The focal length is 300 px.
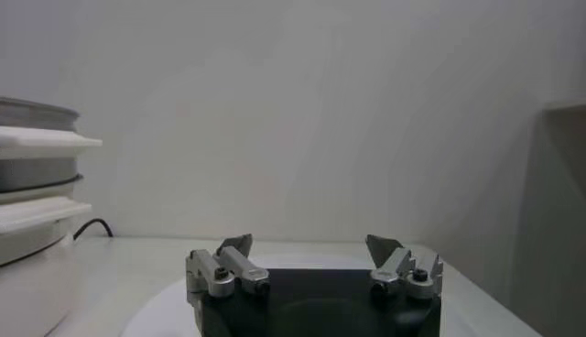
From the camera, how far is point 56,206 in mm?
255

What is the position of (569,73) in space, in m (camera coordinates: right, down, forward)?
(0.520, -0.183, 0.568)

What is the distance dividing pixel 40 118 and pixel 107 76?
1.239ft

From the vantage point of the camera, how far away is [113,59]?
58.0 centimetres

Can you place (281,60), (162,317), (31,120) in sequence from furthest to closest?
(281,60) > (162,317) > (31,120)

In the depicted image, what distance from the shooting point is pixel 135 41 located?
57.7 centimetres

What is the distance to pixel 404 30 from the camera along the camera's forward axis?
558mm

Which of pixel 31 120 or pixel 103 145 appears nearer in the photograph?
pixel 31 120

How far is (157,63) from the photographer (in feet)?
1.895

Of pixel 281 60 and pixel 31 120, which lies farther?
pixel 281 60

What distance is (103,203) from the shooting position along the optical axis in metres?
0.591

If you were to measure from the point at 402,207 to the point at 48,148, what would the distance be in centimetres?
54.6

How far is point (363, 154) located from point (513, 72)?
1.065 ft

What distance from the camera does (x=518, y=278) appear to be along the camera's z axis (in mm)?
607

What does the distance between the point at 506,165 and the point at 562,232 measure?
17.9 cm

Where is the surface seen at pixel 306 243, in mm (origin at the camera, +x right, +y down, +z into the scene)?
(19, 144, 591)

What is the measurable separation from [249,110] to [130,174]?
267 millimetres

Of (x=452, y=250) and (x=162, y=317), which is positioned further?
(x=452, y=250)

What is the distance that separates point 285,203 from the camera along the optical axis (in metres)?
0.588

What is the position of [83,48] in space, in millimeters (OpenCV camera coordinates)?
(-416, -238, 581)

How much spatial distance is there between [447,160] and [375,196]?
6.11 inches

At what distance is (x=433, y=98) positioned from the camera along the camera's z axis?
1.870 ft

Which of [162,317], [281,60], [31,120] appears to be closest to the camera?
[31,120]
